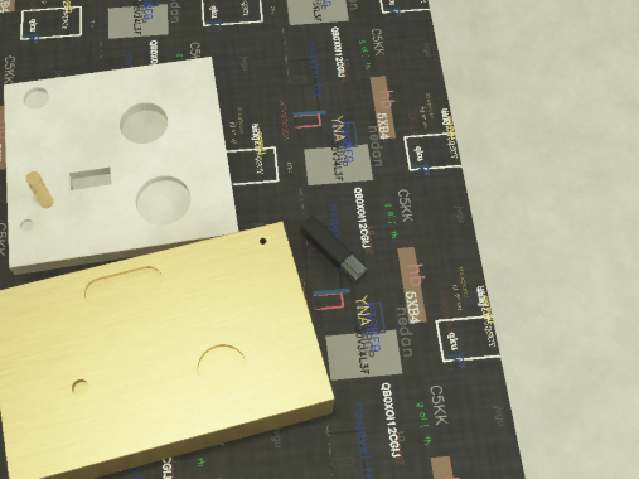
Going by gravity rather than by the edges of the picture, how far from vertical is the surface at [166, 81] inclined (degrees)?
90 deg
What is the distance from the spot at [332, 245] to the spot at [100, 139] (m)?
0.196 m
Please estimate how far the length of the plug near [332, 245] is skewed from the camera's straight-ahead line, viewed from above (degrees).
49 deg
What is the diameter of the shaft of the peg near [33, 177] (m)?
0.010 m
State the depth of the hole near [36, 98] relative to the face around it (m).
0.005 m
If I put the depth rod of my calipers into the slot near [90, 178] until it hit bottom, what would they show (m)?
0.010 m
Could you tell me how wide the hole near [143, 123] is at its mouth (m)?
0.037 m
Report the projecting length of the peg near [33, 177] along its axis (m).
0.039 m
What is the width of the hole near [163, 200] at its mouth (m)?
0.041 m
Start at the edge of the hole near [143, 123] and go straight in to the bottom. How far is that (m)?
0.011 m
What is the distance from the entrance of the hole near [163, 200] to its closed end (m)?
0.008 m
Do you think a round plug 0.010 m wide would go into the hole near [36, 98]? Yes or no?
yes
